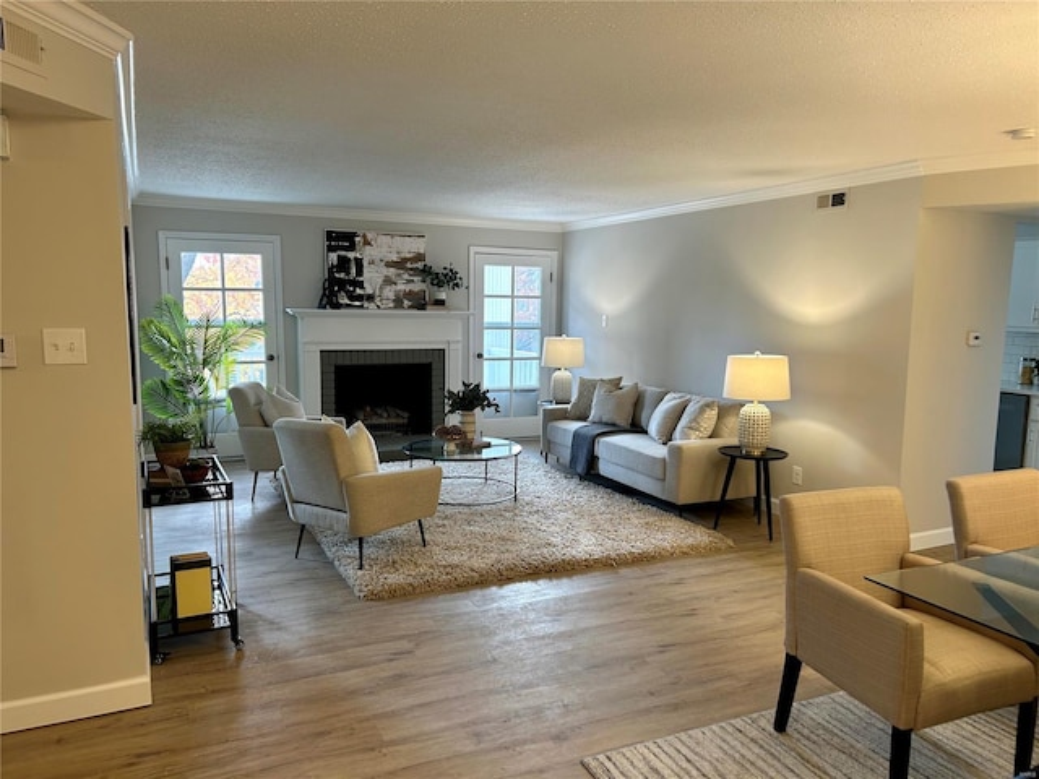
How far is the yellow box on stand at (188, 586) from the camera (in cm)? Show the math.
Edges: (190, 552), (193, 618)
Real size: about 27.8 cm
Size in the image = sqrt((193 - 190)^2 + (618 - 552)^2) = 66 px
Focal length: about 720 px
Distance from the camera = focal length * real size / size in the image = 720 * 27.8 / 66 = 303.3 cm
